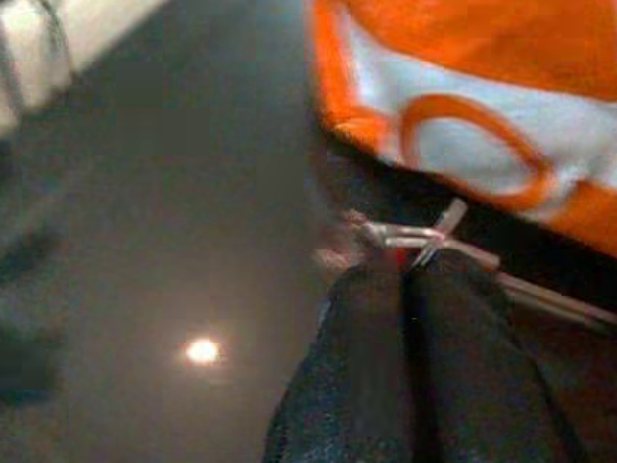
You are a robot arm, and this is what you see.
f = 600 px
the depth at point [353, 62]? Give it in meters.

0.21 meters.

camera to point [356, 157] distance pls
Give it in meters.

0.22 meters.

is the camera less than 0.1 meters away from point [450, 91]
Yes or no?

No.

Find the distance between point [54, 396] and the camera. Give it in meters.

0.20 meters.

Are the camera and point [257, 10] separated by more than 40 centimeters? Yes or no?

No.

